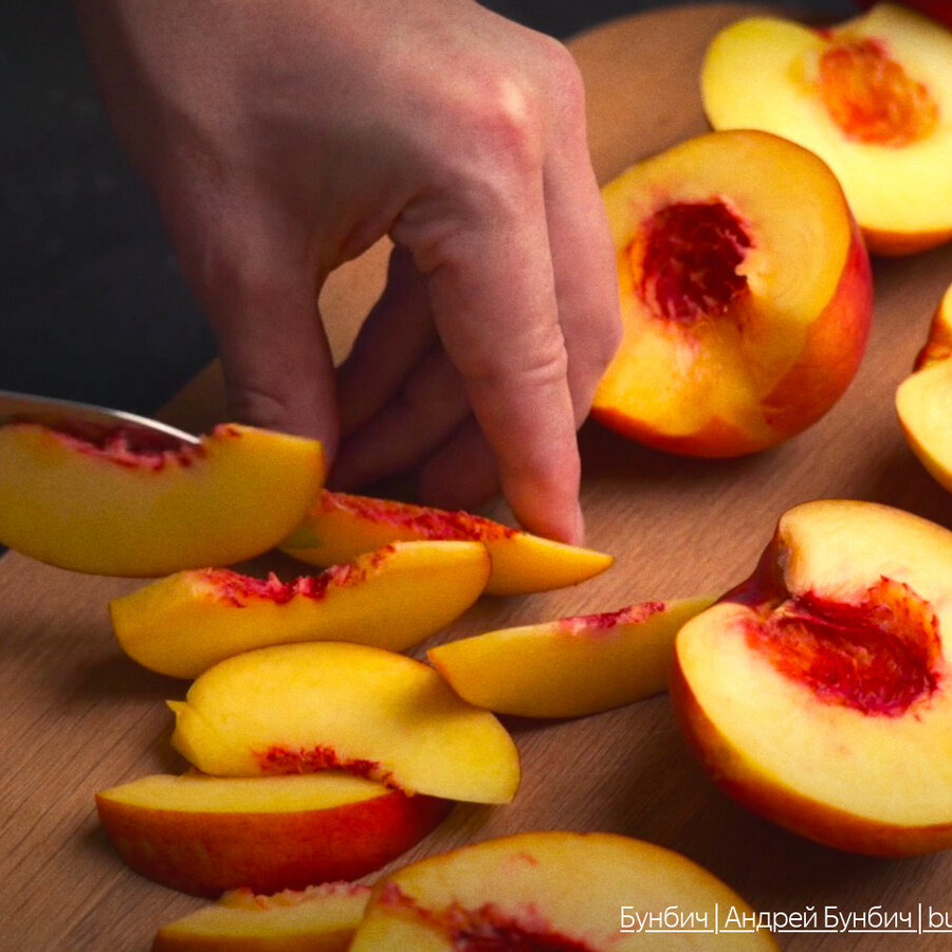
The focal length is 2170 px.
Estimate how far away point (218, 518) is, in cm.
42.1
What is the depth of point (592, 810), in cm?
40.7
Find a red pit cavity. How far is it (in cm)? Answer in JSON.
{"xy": [856, 646], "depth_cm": 41.2}
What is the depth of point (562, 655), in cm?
40.7
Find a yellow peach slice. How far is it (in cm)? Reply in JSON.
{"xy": [301, 607], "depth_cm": 41.4}
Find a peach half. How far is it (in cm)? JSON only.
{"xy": [873, 683], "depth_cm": 40.9}
